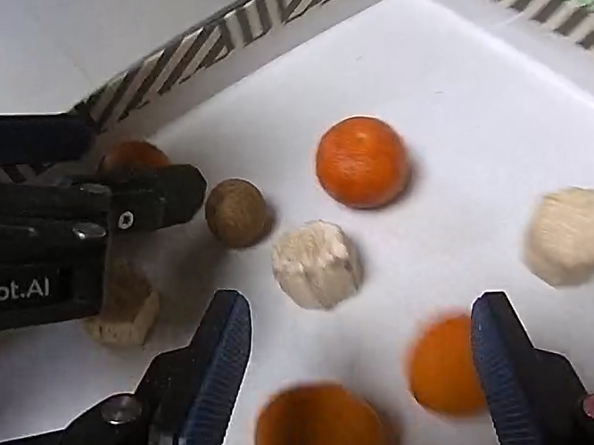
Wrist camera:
**Question:** Could you tell me the width of the brown fruit at <235, 210>? Tell me briefly.
**Answer:** Roughly 2.2 cm.

**Question:** Tell me if the orange at <365, 166> would slide into a 2 cm opening without touching the sides.
**Answer:** No

**Question:** Find which of the beige chunk at <573, 234> and the orange at <365, 166> lies farther from the camera. Tell me briefly.
**Answer:** Looks like the orange.

